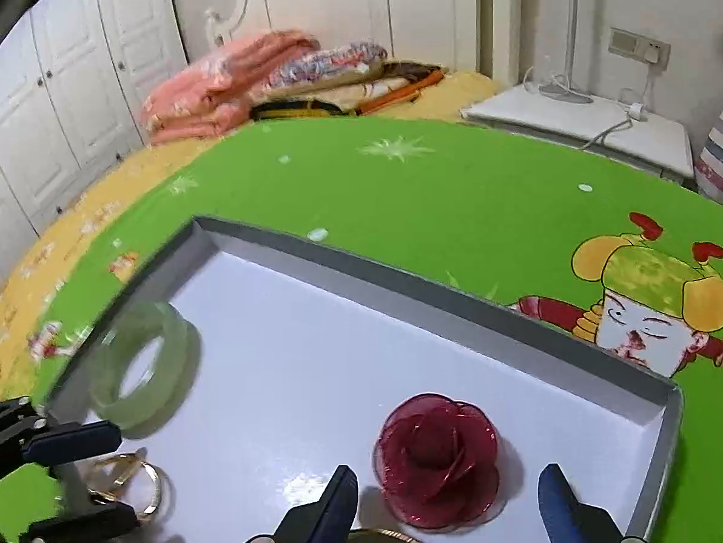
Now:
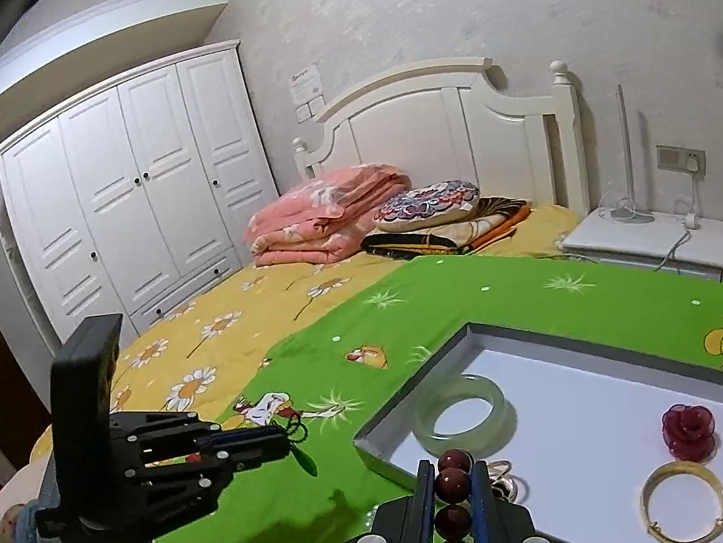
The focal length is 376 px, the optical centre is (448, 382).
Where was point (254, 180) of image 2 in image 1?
[163, 56]
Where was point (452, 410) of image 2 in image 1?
[142, 355]
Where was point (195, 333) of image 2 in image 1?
[77, 230]
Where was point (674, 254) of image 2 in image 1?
[603, 139]
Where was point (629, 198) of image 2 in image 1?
[565, 75]
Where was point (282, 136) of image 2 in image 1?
[196, 7]
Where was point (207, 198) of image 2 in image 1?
[112, 83]
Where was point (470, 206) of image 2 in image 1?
[367, 68]
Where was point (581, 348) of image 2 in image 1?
[308, 254]
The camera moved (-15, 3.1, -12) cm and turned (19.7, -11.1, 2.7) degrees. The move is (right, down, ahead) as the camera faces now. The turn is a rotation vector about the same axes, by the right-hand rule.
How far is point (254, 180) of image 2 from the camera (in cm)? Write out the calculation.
Same point in image 1: (163, 56)
Lens distortion: too large to triangulate
Estimated depth ~ 195.9 cm
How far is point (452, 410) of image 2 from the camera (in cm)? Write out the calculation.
Same point in image 1: (142, 355)
Lens distortion: too large to triangulate
Estimated depth ~ 32.0 cm
